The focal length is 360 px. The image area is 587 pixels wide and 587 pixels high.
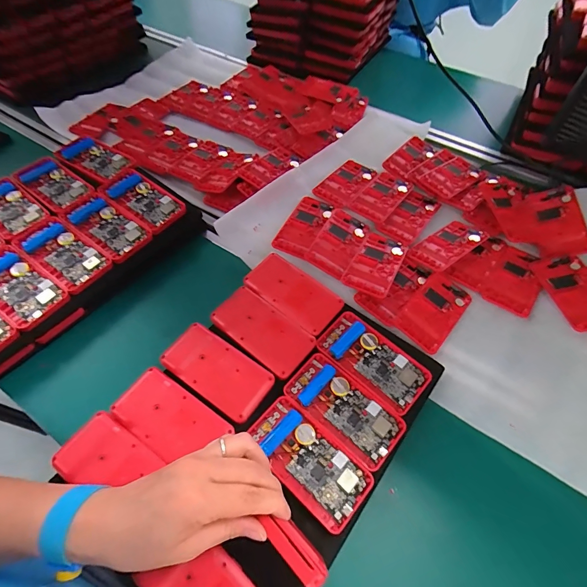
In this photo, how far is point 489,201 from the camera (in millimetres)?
553

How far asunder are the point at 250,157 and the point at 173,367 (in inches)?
15.04

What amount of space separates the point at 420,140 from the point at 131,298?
1.866 feet

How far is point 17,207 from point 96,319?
7.64 inches

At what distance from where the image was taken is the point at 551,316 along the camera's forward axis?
44.7 centimetres

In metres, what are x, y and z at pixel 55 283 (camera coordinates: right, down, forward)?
(-0.278, -0.011, 0.415)

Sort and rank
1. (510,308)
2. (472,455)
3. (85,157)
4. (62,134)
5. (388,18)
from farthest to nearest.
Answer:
(388,18) > (62,134) > (85,157) > (510,308) > (472,455)

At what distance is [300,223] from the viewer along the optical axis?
521 mm

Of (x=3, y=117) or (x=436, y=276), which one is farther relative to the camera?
(x=3, y=117)

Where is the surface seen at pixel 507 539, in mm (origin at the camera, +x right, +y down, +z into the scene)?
(198, 227, 328)

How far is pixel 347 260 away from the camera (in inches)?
19.33

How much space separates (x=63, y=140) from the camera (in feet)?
1.978

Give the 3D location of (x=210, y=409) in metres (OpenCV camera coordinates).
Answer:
(-0.085, 0.119, 0.364)

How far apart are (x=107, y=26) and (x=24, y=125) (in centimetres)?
25.9

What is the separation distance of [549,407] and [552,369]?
4.8 centimetres

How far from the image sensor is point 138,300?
469 mm

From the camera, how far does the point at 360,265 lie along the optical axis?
484 mm

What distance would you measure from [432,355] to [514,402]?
0.096 m

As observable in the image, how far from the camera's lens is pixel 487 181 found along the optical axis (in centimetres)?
59.7

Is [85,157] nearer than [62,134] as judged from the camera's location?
Yes

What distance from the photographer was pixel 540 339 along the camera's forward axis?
43.0cm

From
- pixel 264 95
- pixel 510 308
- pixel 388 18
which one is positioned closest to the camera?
pixel 510 308
